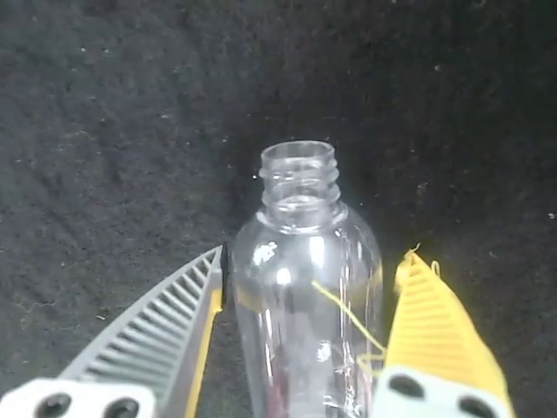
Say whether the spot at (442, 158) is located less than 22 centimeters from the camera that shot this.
yes
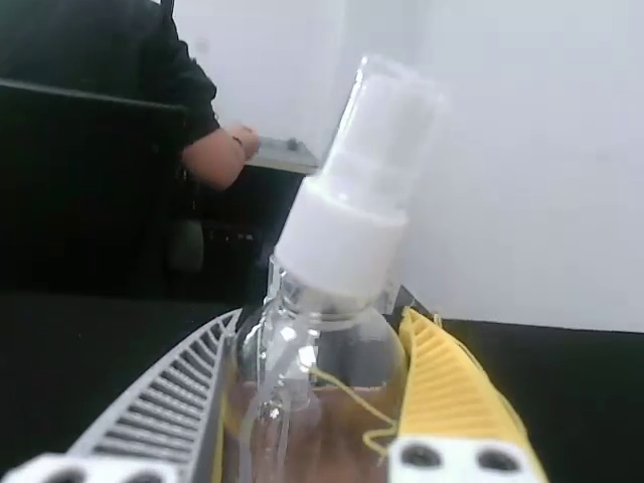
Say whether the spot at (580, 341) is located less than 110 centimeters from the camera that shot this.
yes
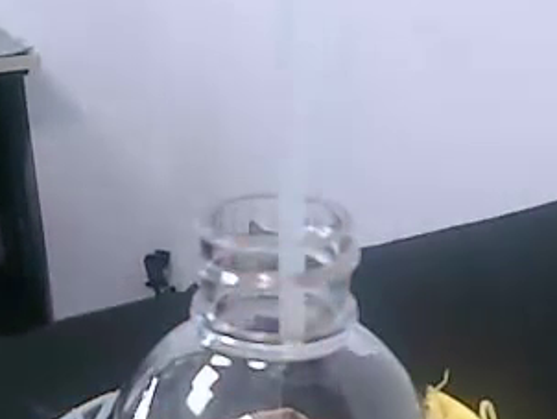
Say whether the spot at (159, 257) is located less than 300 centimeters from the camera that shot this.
yes
